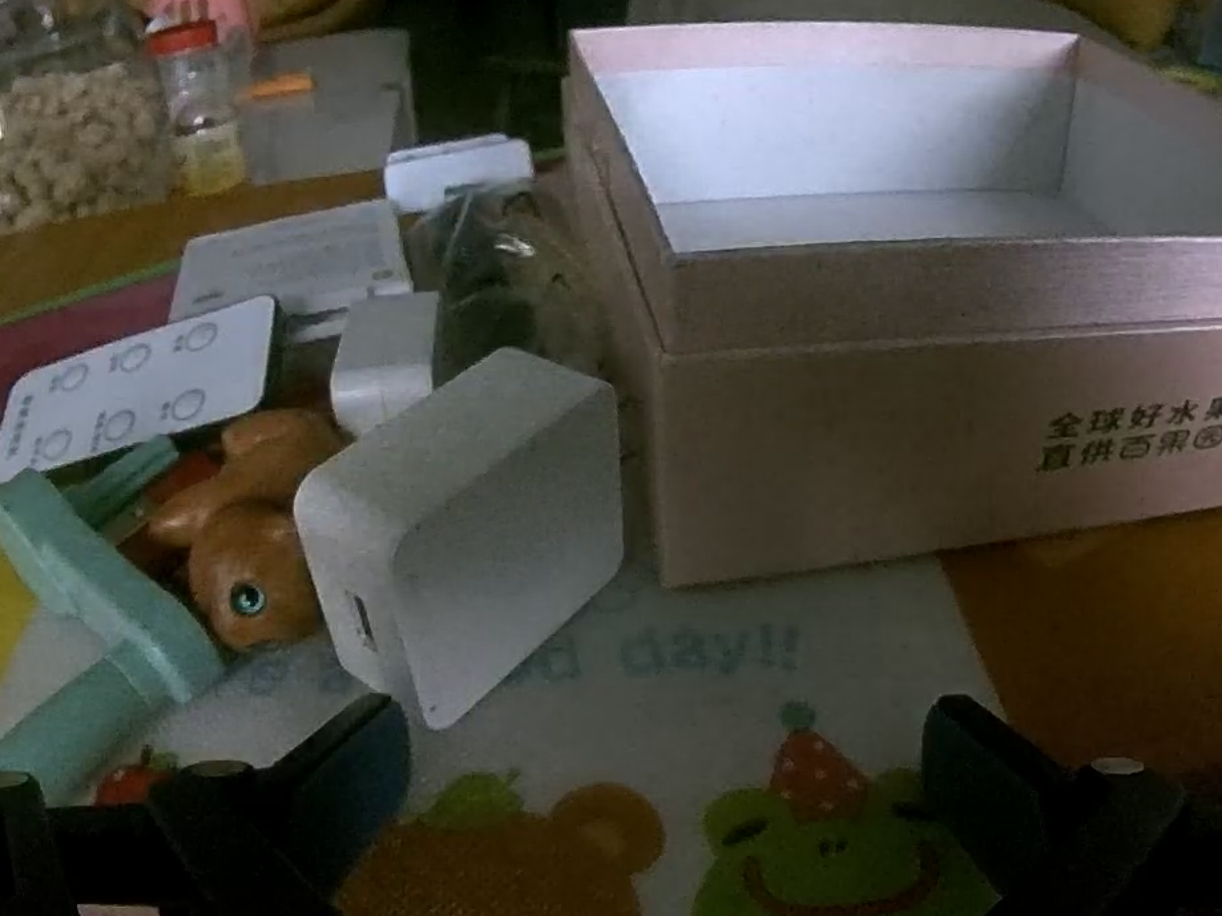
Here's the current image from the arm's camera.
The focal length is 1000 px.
Prompt: Sliding the camera sideways to get the small bottle near <198, 113> out of the shot quickest, which way should it move, left or right?
Response: right

Prompt: A person faces the camera. To push the small bottle near <198, 113> toward the white charger block near <471, 545>, which way should they slide it, their left or right?
Response: left

Prompt: Which direction word would guide someone correctly about where the white charger block near <471, 545> is relative to the white remote near <145, 399>, left or right?
Response: right

Prompt: If a cord tied at the lens exactly reached the smaller white adapter near <384, 366>, would it be too short for the small bottle near <198, 113>?
Response: yes

Prompt: Which of the small bottle near <198, 113> or the white charger block near <471, 545> would a wiper moving upward from the image's bottom border reach sooner?
Response: the white charger block

Prompt: Suppose someone stood far beyond both objects, looking straight back toward the camera. Which would be nearer to them, the orange toy near <245, 532> or the small bottle near <198, 113>?
Response: the small bottle

